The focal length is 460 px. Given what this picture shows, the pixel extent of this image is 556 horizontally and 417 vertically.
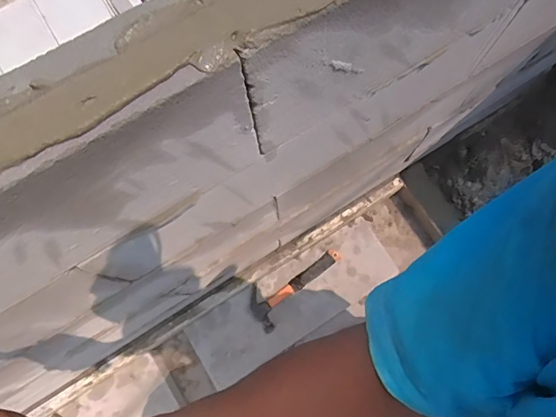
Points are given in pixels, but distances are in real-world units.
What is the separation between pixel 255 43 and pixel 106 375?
113.1 cm

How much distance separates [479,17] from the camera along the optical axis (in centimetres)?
51.9

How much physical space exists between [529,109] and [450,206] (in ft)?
1.291

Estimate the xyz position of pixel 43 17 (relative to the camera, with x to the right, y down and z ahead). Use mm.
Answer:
(-765, -626, 1539)

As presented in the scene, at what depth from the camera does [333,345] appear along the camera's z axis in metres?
0.337

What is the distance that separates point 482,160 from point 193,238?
1.113 m

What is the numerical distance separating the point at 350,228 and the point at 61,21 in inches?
46.23

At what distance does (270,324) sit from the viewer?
4.149 feet

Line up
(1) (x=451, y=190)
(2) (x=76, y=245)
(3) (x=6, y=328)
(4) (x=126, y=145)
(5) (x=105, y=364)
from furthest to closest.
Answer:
(1) (x=451, y=190)
(5) (x=105, y=364)
(3) (x=6, y=328)
(2) (x=76, y=245)
(4) (x=126, y=145)

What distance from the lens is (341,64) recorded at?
0.409m

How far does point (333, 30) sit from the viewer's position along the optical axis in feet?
1.141

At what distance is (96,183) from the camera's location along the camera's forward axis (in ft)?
1.170

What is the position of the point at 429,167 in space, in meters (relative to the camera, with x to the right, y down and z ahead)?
(0.477, -0.130, 1.421)

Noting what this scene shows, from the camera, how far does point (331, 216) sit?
126.6 cm

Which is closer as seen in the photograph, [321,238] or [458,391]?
[458,391]

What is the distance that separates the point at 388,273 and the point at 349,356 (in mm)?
1024

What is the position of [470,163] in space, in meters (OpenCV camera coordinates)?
(0.613, -0.143, 1.432)

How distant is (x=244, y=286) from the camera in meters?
1.228

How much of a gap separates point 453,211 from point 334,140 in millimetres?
945

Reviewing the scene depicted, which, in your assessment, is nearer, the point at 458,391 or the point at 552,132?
the point at 458,391

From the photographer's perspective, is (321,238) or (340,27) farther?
(321,238)

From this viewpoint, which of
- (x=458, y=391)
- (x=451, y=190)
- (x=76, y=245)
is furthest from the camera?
(x=451, y=190)

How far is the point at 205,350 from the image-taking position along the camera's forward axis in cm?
129.8
